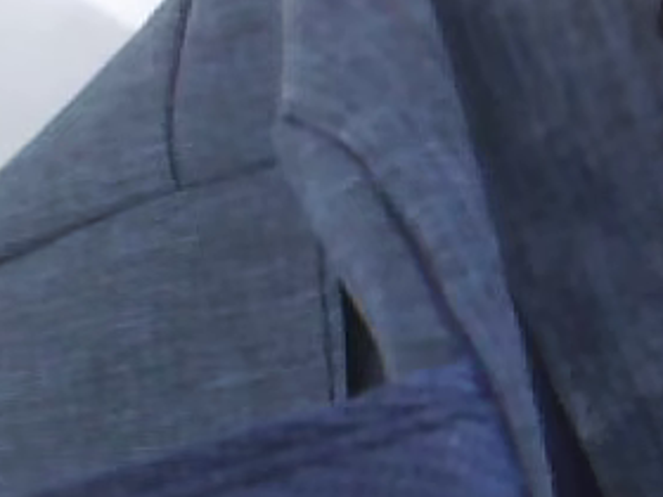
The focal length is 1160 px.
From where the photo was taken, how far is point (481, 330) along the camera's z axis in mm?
106

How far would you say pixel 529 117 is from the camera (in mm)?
137

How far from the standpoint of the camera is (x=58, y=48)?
0.251 meters

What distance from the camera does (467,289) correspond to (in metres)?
0.109
